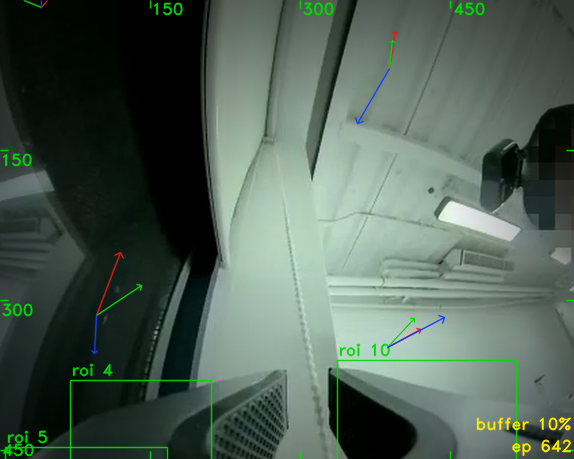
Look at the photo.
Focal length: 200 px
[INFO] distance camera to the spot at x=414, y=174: 5 feet.
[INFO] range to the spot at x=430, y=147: 4 feet.
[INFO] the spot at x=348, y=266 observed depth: 8 feet.
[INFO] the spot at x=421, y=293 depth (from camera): 7 feet.
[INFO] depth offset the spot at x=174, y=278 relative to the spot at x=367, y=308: -7 feet.
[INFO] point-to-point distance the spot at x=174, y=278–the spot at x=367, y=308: 8 feet.
